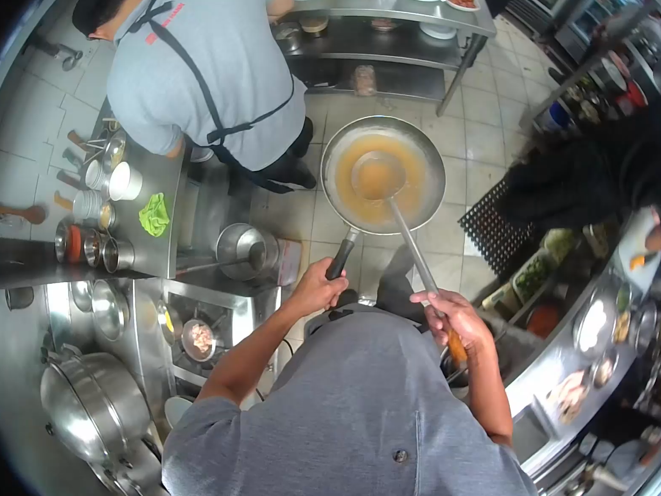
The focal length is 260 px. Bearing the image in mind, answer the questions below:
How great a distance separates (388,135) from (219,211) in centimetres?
82.6

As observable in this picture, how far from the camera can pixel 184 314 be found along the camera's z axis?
0.804m

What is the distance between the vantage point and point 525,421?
29.15 inches

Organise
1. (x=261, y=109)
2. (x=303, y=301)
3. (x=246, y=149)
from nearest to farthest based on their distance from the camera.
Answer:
(x=303, y=301)
(x=261, y=109)
(x=246, y=149)

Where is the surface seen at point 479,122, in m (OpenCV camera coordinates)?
(0.972, -0.835, 1.375)

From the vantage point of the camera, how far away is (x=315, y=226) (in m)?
1.523

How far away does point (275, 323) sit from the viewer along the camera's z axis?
45.1cm

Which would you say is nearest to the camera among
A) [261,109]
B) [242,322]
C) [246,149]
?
[261,109]

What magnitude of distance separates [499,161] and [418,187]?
4.087 feet

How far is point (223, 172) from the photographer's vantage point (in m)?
1.123

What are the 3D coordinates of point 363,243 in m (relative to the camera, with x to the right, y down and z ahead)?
(0.188, -0.023, 1.466)

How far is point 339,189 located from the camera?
2.023 ft

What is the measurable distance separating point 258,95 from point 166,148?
0.871 feet

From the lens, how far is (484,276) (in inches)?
53.07

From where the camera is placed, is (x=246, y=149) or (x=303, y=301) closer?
(x=303, y=301)

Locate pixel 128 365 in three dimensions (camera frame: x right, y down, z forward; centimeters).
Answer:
(-76.7, 43.4, 68.0)

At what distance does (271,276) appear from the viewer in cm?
114.3

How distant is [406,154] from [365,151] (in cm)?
10.2

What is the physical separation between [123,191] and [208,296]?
1.582 feet

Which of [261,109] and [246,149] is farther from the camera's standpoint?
[246,149]

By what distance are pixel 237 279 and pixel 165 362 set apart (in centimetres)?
48.4

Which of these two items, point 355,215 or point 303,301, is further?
point 355,215

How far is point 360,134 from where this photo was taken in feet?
1.939
